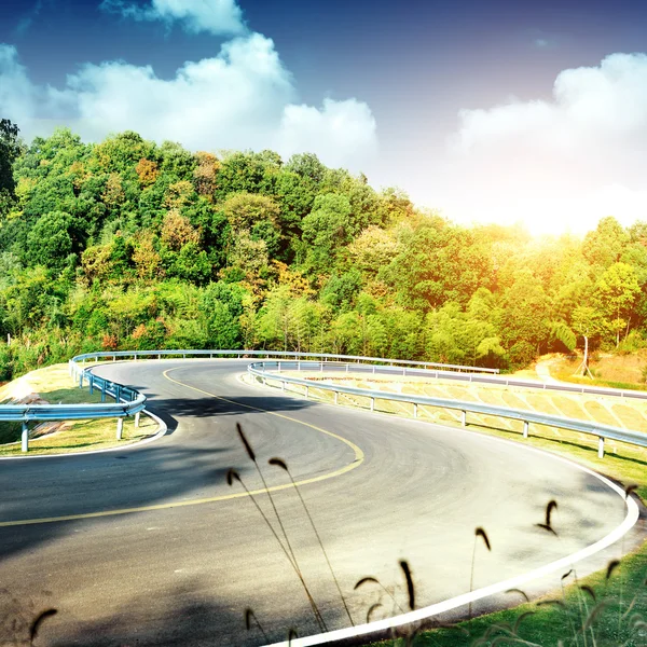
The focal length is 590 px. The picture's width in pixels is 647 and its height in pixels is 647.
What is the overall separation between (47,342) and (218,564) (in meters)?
56.2

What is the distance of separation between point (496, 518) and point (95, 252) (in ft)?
228

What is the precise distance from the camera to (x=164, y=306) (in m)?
62.3

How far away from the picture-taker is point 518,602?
18.5ft

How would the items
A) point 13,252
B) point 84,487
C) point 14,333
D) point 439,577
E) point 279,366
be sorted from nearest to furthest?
point 439,577, point 84,487, point 279,366, point 14,333, point 13,252

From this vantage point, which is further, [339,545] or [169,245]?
[169,245]

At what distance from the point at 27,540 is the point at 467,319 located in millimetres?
61831

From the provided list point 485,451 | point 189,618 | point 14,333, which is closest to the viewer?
point 189,618

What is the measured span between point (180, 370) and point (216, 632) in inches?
1393

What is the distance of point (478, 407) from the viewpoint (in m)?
19.0

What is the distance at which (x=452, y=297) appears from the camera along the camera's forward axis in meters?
68.4

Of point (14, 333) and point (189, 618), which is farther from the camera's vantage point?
point (14, 333)

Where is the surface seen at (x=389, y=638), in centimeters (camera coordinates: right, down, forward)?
(54, 255, 476)

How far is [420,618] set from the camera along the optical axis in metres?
5.16

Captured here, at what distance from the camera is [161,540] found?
6910mm

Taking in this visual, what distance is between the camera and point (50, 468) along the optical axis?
10.7m

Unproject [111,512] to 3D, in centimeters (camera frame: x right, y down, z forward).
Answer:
(-286, 256, 795)

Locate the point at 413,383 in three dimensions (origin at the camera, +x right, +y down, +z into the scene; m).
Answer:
(6.50, 4.32, 42.50)

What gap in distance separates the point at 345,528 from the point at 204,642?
10.8ft

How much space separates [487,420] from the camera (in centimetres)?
3497

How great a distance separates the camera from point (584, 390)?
4222 cm

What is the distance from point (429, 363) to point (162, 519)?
43.6m

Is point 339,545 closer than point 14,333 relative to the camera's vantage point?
Yes
